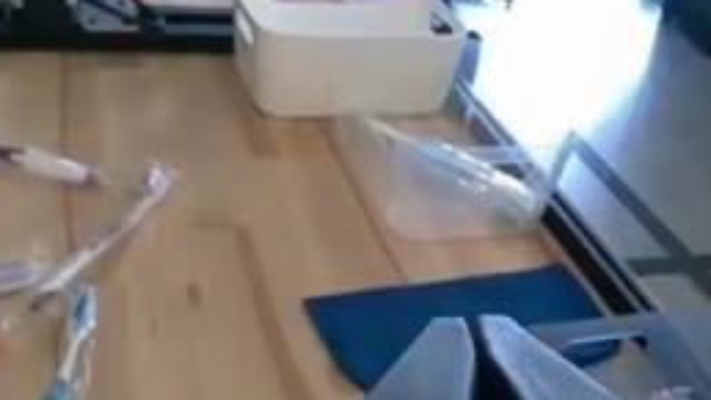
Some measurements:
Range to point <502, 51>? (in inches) The camera is 131.9 in from point <502, 51>.
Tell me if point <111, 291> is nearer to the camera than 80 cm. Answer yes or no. yes
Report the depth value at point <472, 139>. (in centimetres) Estimated at 79.6 cm.
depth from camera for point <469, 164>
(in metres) I'd say 0.706 m.
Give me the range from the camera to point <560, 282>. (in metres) Roughly 0.629 m from the viewpoint.
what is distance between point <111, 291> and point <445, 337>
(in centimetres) 48.9 cm
